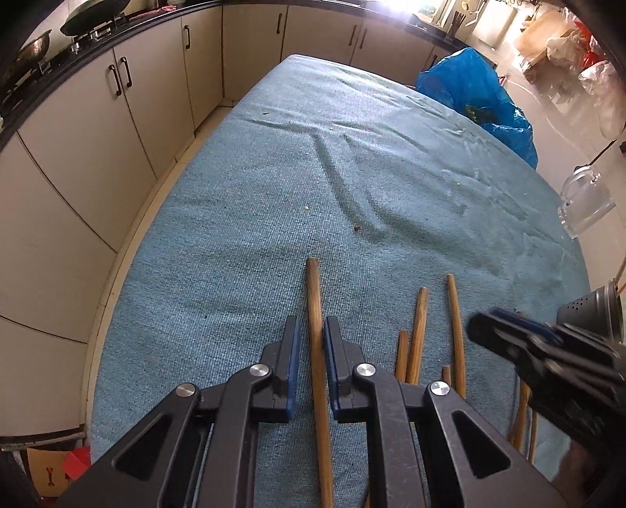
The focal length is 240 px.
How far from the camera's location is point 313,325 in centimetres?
12.5

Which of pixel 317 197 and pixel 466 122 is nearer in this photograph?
pixel 317 197

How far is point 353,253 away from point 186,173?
0.13 metres

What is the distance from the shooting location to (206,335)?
11.5cm

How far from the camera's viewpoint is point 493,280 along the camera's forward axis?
0.17 meters

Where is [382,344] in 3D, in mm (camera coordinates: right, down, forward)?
(42, 49, 131)

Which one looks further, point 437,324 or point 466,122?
point 466,122

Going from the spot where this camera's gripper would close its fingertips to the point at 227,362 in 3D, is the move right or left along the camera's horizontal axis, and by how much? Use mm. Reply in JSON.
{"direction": "left", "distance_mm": 43}

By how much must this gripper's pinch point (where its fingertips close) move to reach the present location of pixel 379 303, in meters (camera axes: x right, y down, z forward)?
(0.042, -0.009, 0.011)

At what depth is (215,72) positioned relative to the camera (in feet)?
3.21

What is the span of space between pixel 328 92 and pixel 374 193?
0.16 metres

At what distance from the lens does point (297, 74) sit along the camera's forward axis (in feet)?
0.81

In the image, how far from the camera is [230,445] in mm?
45

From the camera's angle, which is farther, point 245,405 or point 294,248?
point 294,248

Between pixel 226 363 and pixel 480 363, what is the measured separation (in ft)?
0.58

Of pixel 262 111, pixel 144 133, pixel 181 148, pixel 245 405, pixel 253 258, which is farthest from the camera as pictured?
pixel 181 148

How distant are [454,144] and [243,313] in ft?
1.03

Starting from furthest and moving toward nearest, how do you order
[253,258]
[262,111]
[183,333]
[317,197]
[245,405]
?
[262,111] > [317,197] > [253,258] > [183,333] > [245,405]

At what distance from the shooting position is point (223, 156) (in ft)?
0.54

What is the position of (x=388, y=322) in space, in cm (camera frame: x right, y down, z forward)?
(4.7, 3.7, 13.7)

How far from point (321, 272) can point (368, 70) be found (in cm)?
132.1

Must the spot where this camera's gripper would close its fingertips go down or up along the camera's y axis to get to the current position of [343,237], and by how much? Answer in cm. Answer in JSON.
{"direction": "up", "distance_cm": 5.0}

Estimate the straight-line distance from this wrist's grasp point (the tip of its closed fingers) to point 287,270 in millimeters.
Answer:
34

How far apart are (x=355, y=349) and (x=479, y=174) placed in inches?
11.08

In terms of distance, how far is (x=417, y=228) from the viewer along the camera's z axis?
17.2 cm

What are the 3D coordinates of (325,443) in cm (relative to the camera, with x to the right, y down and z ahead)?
(0.8, 9.5, 9.9)

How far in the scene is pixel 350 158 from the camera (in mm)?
189
